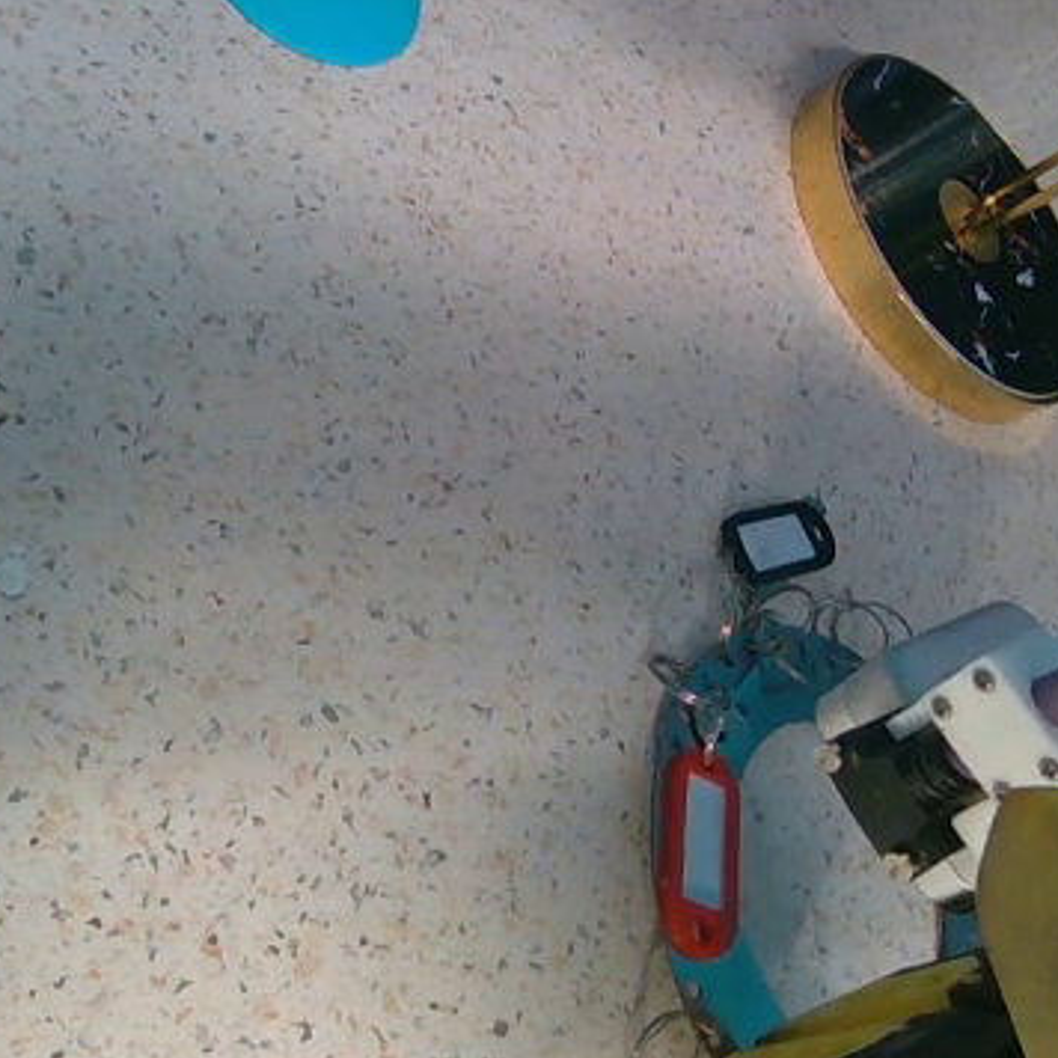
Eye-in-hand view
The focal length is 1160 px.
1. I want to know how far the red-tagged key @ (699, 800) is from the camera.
288 millimetres
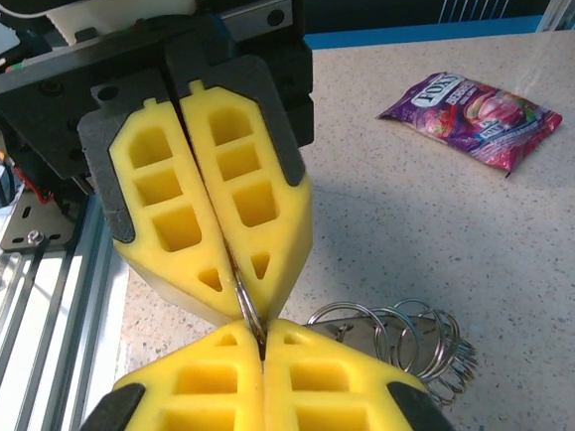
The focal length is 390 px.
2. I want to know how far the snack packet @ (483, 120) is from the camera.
427 millimetres
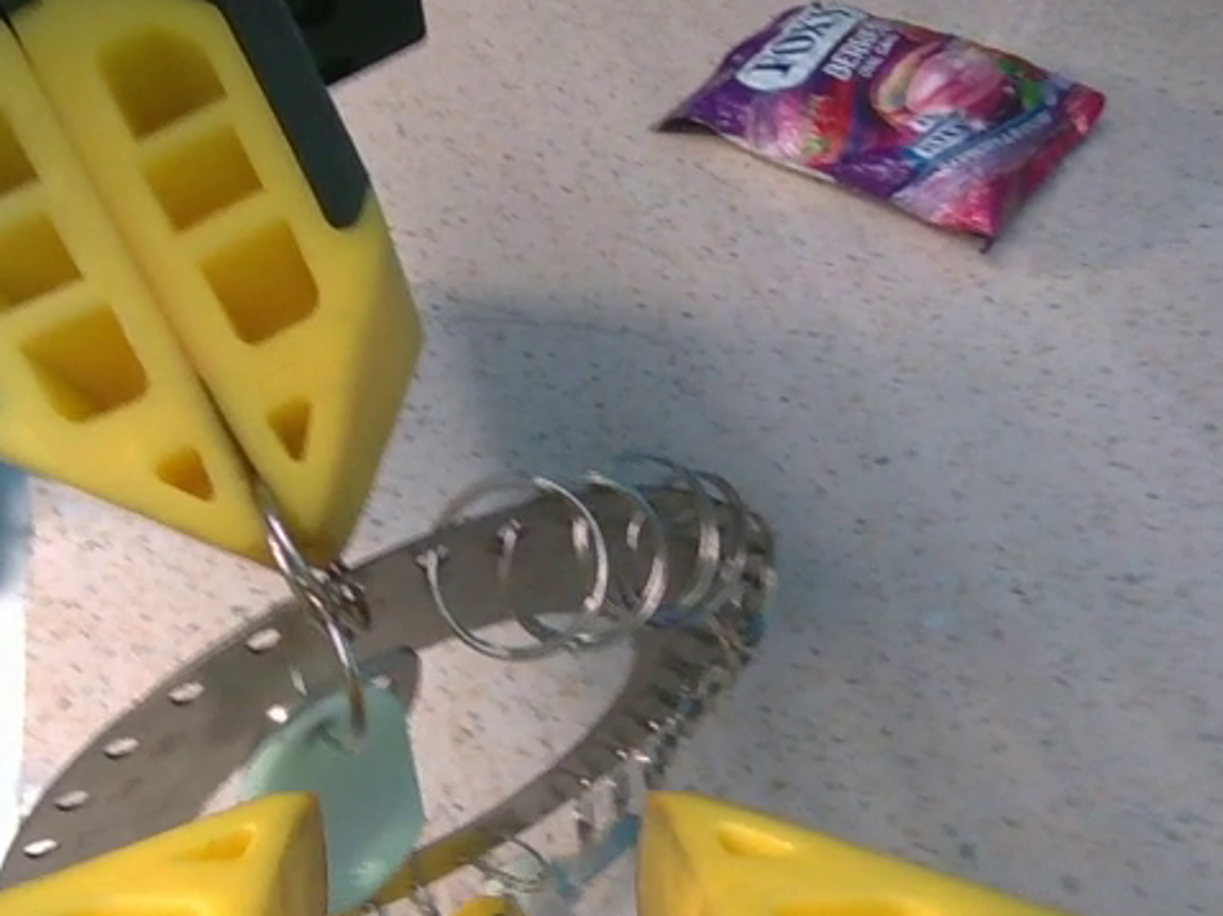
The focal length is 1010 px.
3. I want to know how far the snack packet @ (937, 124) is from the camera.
425 millimetres
